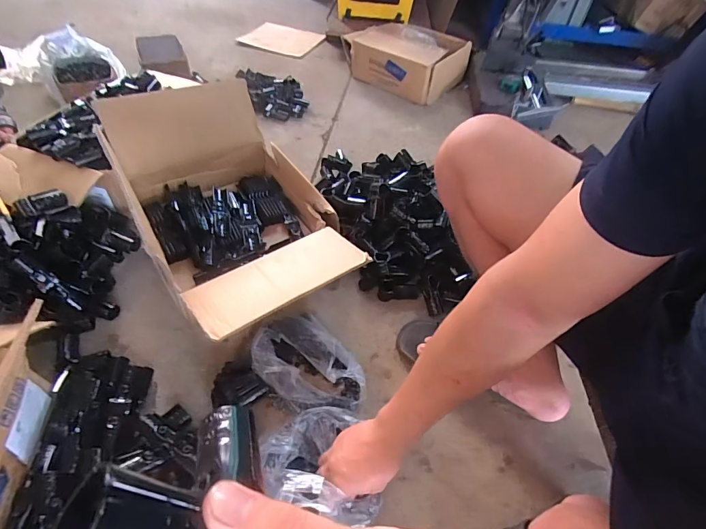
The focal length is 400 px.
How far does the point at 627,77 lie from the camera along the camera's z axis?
5.592 ft

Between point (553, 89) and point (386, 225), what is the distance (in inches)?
41.13

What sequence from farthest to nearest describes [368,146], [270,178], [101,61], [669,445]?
1. [101,61]
2. [368,146]
3. [270,178]
4. [669,445]

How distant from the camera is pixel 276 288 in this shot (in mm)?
654

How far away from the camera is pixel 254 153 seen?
0.917 m

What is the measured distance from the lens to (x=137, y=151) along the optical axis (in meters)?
0.808

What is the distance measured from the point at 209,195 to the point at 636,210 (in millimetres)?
809

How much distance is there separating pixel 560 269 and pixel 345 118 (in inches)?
43.66

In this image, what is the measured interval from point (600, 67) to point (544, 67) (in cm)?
27.6

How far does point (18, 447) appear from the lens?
546 mm

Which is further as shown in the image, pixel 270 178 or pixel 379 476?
pixel 270 178

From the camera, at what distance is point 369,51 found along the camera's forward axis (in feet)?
4.516

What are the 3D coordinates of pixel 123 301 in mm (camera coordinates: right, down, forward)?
(-458, 74, 789)

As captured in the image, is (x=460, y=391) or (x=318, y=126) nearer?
(x=460, y=391)

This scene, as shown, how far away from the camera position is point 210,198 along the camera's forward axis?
2.829ft

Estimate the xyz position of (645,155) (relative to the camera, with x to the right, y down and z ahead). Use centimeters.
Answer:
(18.5, -6.9, 25.0)

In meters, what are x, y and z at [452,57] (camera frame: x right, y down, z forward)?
(0.338, -0.700, 1.341)

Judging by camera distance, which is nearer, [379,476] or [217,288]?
[379,476]

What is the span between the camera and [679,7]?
1665 millimetres

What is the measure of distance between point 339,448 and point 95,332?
1.755ft

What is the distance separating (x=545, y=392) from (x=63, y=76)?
1.666 m

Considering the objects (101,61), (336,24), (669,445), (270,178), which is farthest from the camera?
(336,24)

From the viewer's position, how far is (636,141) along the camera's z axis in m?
0.260
